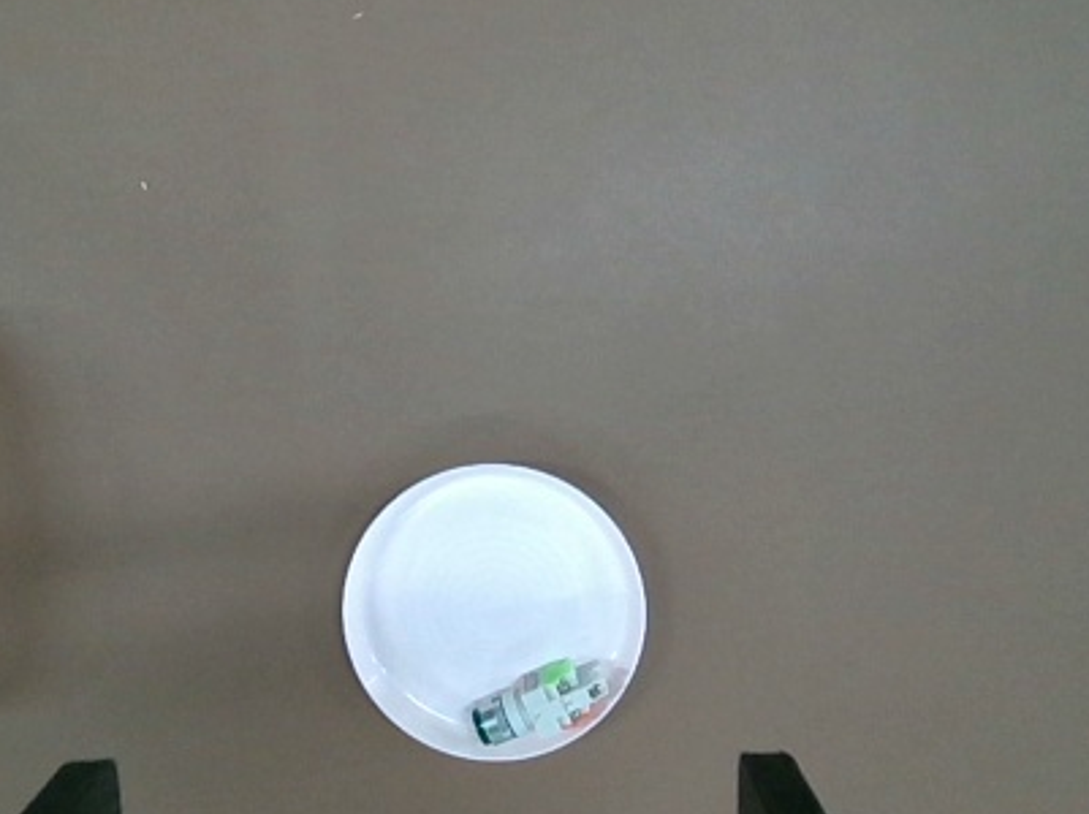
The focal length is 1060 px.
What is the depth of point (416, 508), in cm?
64.5
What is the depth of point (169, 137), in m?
0.643
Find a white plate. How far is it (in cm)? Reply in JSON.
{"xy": [495, 609], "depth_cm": 65.1}
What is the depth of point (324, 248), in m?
0.644
